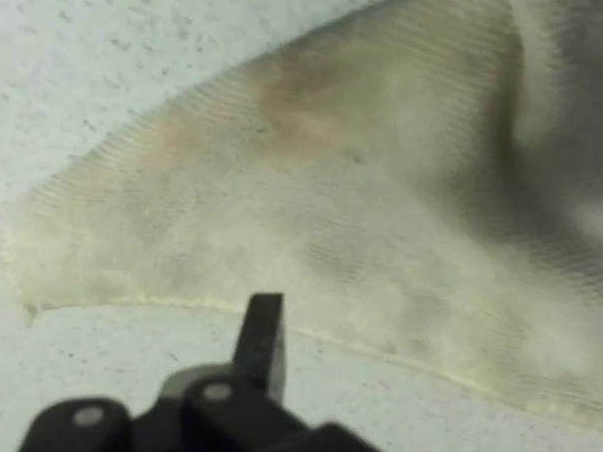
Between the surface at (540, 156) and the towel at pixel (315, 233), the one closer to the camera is the surface at (540, 156).
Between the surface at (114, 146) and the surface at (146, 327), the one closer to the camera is the surface at (114, 146).
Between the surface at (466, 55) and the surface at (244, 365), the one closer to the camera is the surface at (244, 365).
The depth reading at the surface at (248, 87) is 199 millimeters.
